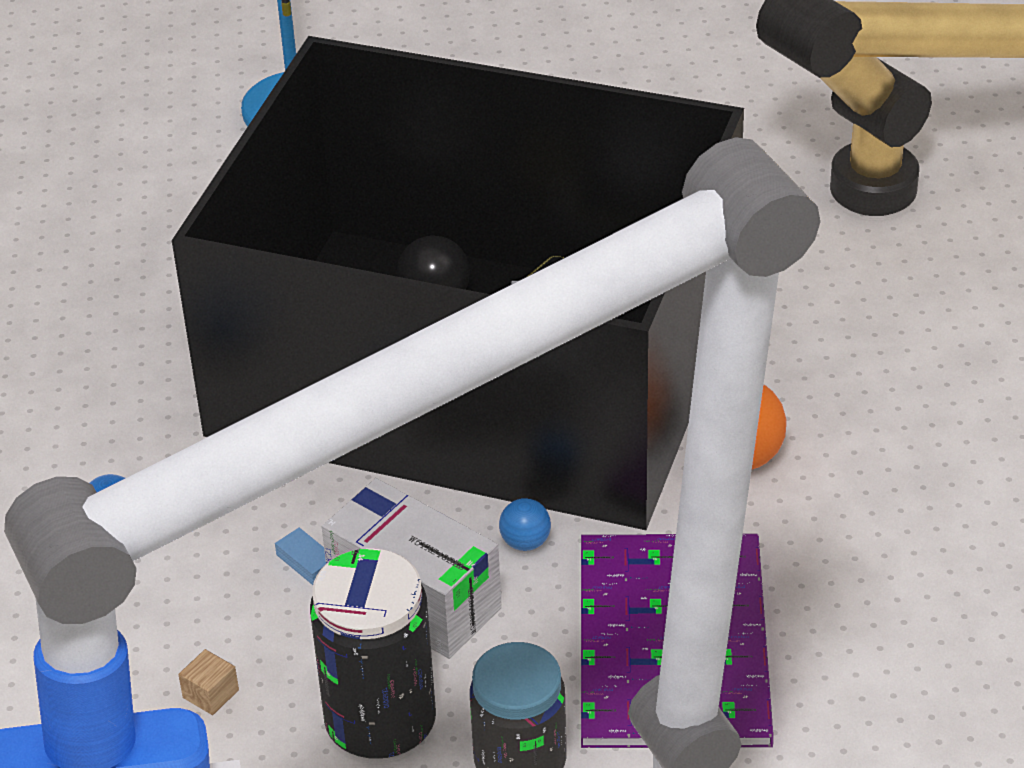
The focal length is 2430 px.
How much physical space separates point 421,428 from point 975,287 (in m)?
0.556

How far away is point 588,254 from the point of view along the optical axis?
131.9 centimetres

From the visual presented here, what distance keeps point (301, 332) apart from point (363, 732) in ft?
1.155

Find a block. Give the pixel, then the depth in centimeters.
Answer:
(301, 554), 198.8 centimeters

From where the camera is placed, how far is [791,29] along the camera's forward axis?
82.99 inches

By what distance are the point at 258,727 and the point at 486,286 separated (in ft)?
1.780

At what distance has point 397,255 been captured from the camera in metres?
2.284

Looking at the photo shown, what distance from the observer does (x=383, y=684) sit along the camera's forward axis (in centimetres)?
178.5

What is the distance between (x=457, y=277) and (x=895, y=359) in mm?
398

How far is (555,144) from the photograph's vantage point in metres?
2.157

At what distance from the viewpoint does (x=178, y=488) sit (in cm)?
127.8

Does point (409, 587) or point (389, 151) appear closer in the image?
point (409, 587)

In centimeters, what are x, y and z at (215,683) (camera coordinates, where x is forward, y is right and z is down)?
(186.8, -22.8, 23.0)

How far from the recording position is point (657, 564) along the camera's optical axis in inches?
77.57

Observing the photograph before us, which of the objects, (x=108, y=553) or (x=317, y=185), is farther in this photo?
(x=317, y=185)

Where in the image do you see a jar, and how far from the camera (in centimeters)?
(518,708), 175.4 centimeters

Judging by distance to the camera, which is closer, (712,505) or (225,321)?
(712,505)

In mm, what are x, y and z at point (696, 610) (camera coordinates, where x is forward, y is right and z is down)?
(1523, 115, 142)

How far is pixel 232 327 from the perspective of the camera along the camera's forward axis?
2.012m
